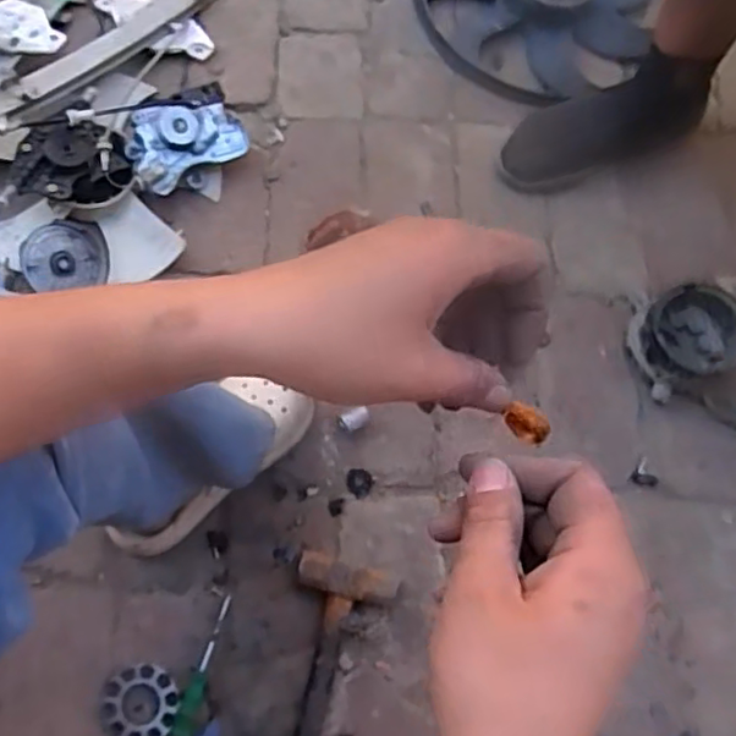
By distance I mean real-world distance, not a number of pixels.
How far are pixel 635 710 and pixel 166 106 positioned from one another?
83.4 cm

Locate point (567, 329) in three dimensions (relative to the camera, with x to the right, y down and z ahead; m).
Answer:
(0.229, -0.042, 0.941)

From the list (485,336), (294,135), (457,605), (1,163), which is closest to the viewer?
(457,605)

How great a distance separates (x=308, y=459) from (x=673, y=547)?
0.409 metres

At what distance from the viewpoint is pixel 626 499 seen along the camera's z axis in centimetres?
88.2

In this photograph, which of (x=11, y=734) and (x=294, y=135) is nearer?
(x=11, y=734)

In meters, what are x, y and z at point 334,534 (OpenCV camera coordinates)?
(-0.039, 0.182, 0.815)

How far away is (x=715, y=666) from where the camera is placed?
2.769ft

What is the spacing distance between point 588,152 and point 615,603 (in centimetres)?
86.7

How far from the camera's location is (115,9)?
3.280ft

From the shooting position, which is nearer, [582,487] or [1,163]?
[582,487]

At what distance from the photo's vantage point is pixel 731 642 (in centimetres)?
85.7

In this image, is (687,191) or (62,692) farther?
(687,191)

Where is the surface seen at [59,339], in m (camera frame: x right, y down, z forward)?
(-0.114, -0.010, 0.269)

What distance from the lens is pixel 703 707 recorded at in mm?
822

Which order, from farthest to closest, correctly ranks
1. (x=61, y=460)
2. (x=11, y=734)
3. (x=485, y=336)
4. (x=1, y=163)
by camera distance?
(x=1, y=163), (x=11, y=734), (x=61, y=460), (x=485, y=336)

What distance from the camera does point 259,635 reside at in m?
0.763

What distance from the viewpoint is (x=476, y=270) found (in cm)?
28.4

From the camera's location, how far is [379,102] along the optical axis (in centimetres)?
105.0

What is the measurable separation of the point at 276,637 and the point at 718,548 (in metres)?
0.495

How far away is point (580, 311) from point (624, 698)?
43.2 cm

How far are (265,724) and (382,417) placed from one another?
0.343 meters

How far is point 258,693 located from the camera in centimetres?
74.2
